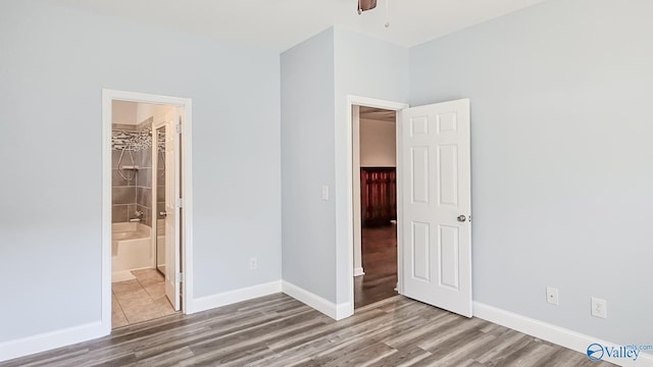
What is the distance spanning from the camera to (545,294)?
284 cm

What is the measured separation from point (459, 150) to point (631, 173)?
118 centimetres

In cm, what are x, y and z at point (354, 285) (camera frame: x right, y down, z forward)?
(32, 118, 425)

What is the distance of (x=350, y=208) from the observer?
342 cm

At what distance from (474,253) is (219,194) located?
7.99 ft

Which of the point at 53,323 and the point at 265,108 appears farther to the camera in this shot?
the point at 265,108

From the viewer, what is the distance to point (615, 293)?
2.49m

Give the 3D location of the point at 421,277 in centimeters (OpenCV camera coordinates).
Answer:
(94, 93, 362)

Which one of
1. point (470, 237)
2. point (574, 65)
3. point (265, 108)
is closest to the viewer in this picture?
point (574, 65)

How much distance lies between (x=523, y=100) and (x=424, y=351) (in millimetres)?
2079

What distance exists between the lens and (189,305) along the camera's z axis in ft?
11.2

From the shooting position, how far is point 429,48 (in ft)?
12.0

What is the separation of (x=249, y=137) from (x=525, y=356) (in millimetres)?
2986

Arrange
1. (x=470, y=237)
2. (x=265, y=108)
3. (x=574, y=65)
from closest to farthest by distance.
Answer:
(x=574, y=65), (x=470, y=237), (x=265, y=108)

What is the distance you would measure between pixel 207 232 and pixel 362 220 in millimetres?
5194

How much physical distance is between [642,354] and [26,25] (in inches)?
188

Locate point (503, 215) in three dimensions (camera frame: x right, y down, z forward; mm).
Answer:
(1484, 269, 3096)

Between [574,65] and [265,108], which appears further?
[265,108]

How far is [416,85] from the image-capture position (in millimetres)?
3773

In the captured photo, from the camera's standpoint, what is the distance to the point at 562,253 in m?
2.74

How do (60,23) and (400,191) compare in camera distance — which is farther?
(400,191)

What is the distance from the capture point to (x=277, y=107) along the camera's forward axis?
3.95 meters

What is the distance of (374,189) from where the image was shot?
27.8 ft
